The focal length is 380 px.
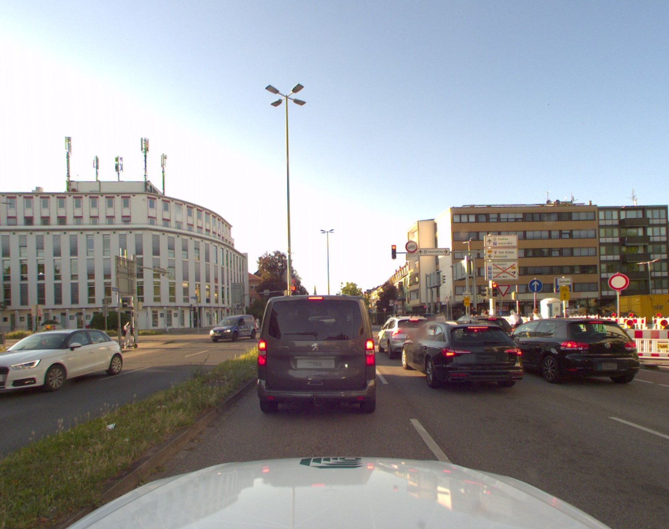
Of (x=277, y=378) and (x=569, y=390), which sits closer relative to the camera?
(x=277, y=378)

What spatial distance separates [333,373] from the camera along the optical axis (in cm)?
548

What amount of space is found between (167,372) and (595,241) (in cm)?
6917

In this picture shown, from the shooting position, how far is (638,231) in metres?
63.1

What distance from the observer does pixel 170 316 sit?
60.1 metres

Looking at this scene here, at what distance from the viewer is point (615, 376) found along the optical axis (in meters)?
8.50

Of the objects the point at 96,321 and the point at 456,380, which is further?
the point at 96,321

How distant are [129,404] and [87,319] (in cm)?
6200

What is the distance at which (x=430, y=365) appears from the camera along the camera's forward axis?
26.1 ft

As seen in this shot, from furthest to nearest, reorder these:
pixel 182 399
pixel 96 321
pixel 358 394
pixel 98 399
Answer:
pixel 96 321 → pixel 98 399 → pixel 182 399 → pixel 358 394

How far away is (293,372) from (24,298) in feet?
229

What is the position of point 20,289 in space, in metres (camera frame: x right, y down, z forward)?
(-46.65, 3.76, 54.72)

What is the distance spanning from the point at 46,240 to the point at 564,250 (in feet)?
262

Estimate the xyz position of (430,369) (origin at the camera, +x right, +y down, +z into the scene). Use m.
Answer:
(2.08, 2.27, 8.01)

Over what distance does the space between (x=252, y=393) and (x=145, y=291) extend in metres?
56.4

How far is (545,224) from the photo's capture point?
61715 mm

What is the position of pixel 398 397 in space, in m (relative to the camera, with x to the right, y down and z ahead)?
(1.23, 2.52, 7.00)

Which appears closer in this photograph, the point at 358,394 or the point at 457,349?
the point at 358,394

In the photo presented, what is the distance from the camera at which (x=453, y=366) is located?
7.15 meters

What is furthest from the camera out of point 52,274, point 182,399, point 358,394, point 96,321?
point 52,274

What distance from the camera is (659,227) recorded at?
2486 inches

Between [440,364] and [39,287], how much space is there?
6905cm

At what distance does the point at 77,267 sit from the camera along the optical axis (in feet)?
184
